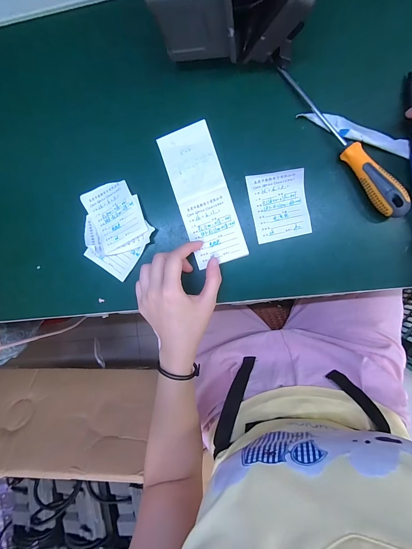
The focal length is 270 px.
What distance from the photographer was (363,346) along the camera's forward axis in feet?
1.46

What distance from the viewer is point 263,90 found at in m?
0.32

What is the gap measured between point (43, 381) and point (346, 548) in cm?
71.4

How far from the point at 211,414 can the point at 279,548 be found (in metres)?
0.29

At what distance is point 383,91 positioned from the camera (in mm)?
305

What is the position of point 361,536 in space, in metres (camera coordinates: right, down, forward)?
(0.097, 0.163, 0.165)

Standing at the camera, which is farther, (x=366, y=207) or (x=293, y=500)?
(x=366, y=207)

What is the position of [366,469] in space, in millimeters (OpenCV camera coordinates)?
(124, 150, 204)

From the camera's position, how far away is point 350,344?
44.9 cm

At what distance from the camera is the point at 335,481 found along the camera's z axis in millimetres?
200

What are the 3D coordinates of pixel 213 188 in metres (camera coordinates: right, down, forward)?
(0.009, -0.106, 0.326)

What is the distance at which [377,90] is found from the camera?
0.31 m

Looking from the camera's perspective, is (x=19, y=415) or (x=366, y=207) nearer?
(x=366, y=207)

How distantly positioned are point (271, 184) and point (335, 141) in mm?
86

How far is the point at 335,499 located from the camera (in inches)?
7.39

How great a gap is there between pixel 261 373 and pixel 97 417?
392 mm

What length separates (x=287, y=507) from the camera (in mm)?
192

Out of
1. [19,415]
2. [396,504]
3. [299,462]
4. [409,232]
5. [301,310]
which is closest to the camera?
[396,504]

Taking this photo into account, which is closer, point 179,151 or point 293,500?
point 293,500

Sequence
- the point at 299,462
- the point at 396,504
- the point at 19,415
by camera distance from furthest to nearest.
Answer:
1. the point at 19,415
2. the point at 299,462
3. the point at 396,504

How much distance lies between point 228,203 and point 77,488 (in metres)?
0.70

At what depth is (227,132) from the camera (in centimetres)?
33.6

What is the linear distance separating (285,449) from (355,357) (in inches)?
8.81
